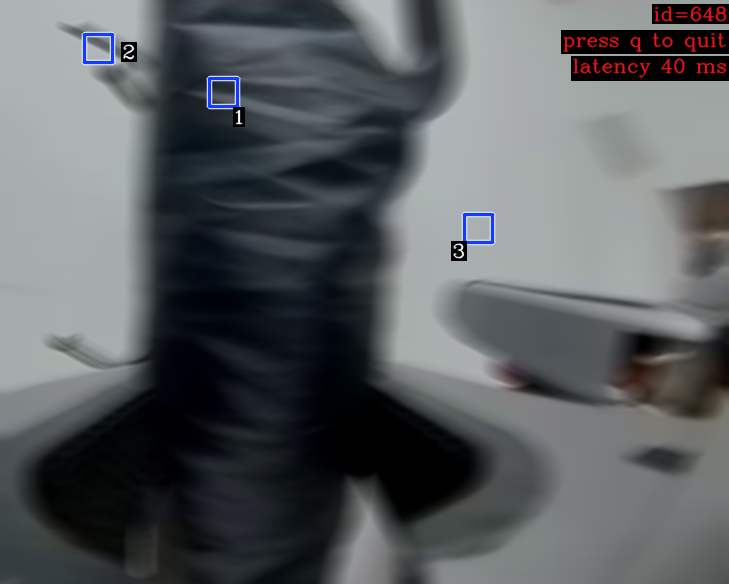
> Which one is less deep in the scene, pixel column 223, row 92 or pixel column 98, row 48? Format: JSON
{"answer": "pixel column 223, row 92"}
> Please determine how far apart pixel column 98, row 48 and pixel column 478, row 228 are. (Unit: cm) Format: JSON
{"answer_cm": 107.2}
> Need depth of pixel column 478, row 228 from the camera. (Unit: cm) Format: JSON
{"answer_cm": 91.7}
